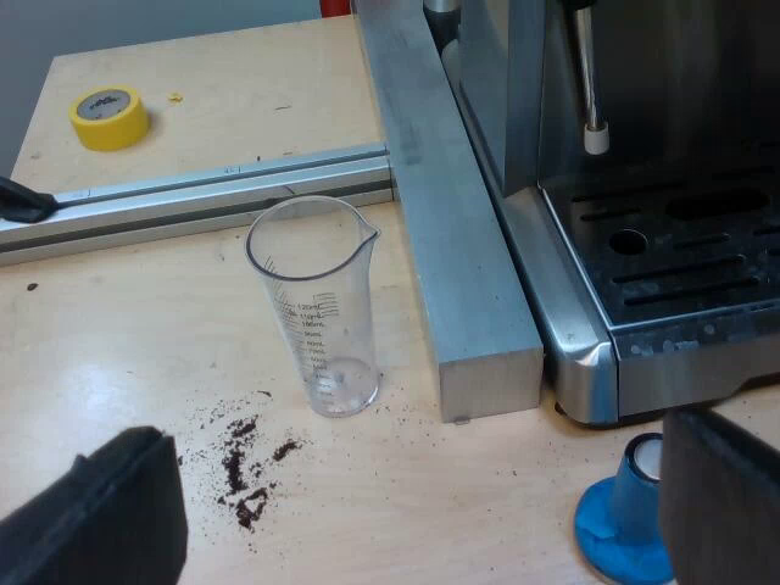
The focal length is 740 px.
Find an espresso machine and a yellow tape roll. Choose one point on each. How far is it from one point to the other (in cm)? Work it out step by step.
Espresso machine: pixel (622, 121), depth ≈ 39.6 cm
Yellow tape roll: pixel (110, 118), depth ≈ 56.0 cm
Difference in the image plane ≈ 33.9 cm
Depth difference = 56.0 - 39.6 = 16.4 cm
Distance = √(difference in the image plane² + depth difference²) = √(33.9² + 16.4²) = 37.7 cm
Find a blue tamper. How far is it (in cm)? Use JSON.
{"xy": [616, 518], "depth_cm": 30.6}
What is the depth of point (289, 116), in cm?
58.4
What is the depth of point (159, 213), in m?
0.481
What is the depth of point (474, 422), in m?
0.379
